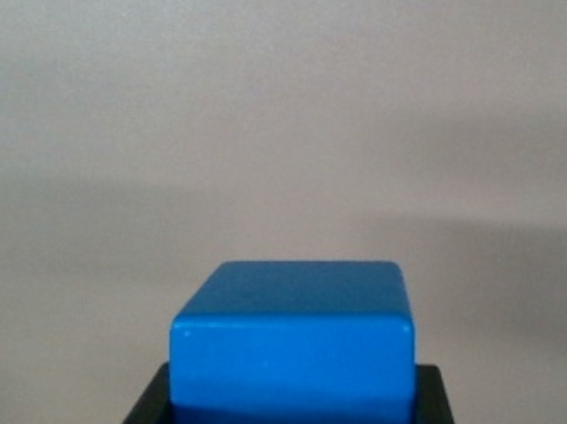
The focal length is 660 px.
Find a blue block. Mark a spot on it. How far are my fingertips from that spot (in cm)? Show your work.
Where the fingertips would meet: pixel (303, 401), depth ≈ 16.4 cm
Blue block: pixel (292, 353), depth ≈ 13.7 cm
Ahead = object depth - fingertip depth = 13.7 - 16.4 = -2.7 cm
Right of the fingertips ≈ -0.1 cm
Down from the fingertips ≈ -2.0 cm
Straight-line distance = √(ahead² + right² + down²) = √((-2.7)² + (-0.1)² + (-2.0)²) = 3.4 cm
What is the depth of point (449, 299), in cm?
32.7
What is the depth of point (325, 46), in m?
0.312
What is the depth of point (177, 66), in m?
0.321
